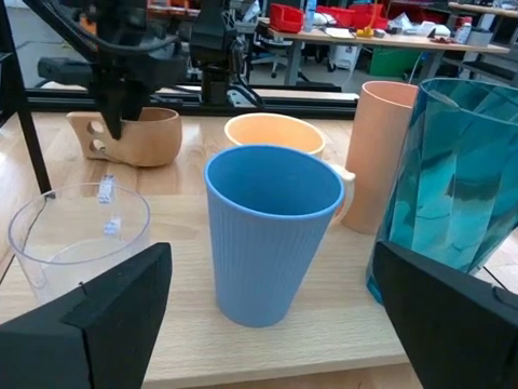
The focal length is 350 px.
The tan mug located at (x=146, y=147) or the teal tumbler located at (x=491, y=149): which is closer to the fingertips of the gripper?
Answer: The teal tumbler.
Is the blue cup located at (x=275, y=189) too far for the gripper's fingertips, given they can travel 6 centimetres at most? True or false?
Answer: True.
